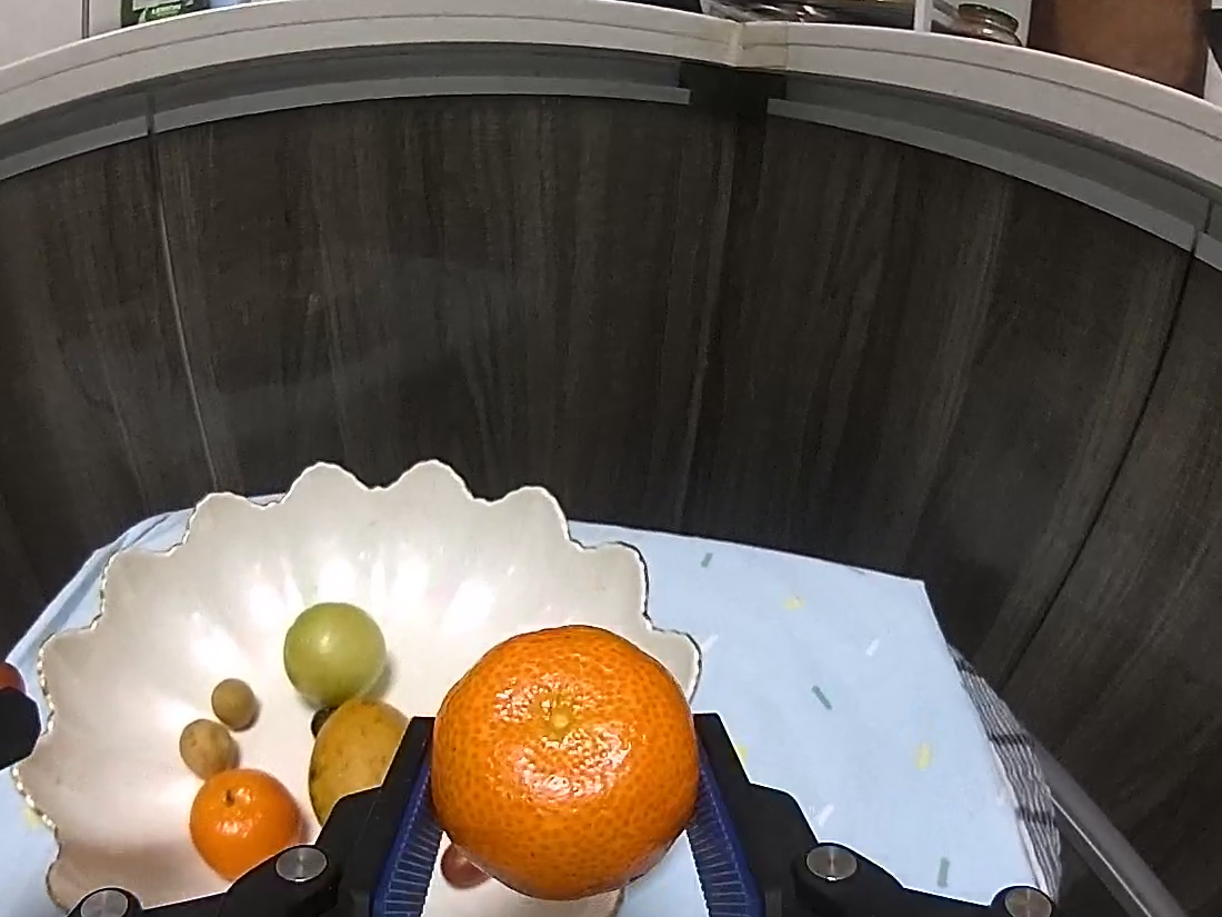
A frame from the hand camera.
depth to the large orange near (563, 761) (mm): 91
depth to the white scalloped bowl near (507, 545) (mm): 346
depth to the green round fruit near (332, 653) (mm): 284
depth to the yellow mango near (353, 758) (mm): 248
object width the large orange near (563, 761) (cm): 4.0
